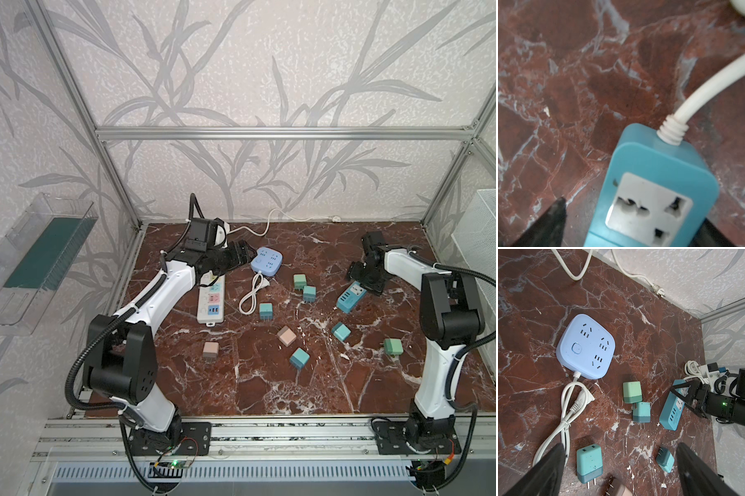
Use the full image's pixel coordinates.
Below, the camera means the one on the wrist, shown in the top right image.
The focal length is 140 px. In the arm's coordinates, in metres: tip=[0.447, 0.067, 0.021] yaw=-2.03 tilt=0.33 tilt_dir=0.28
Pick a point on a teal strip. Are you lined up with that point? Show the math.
Teal strip: at (652, 192)
Where the gripper would land: (618, 204)
Error right in the image ≈ 0.021 m
Error up in the image ≈ 0.026 m
Image right, in the arm's axes = (cos(yaw), sin(yaw)) = (cos(-2.03), sin(-2.03)) = (-0.443, -0.896)
Image up, in the arm's axes = (-sin(yaw), cos(yaw)) = (0.896, -0.443)
Move = error right × image right + error up × image up = 0.021 × (-0.443, -0.896) + 0.026 × (0.896, -0.443) = (0.014, -0.030) m
Goal = tip + move = (0.447, 0.067) + (0.014, -0.030) = (0.461, 0.037) m
Length of the move = √(0.014² + (-0.030)²) = 0.033 m
Lined up (within 0.02 m)? 0.033 ≥ 0.02, so no
